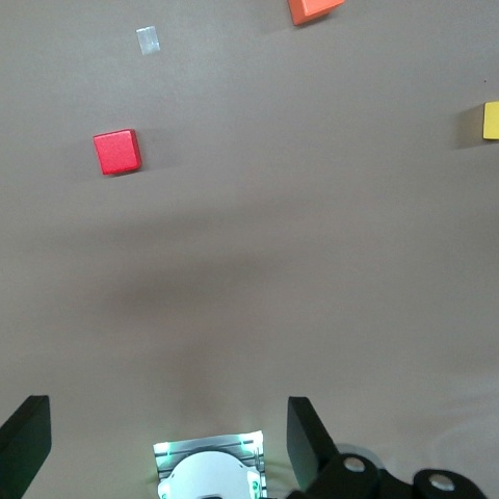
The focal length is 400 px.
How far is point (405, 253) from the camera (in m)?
0.63
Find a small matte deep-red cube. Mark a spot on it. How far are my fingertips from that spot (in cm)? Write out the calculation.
Where the fingertips would meet: at (170, 406), depth ≈ 16.4 cm
Small matte deep-red cube: at (116, 148), depth ≈ 50.9 cm
Ahead = object depth - fingertip depth = 50.9 - 16.4 = 34.5 cm
Right of the fingertips ≈ -8.9 cm
Down from the fingertips ≈ -19.6 cm
Straight-line distance = √(ahead² + right² + down²) = √(34.5² + (-8.9)² + (-19.6)²) = 40.7 cm
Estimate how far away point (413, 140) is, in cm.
57.3
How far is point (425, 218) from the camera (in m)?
0.61
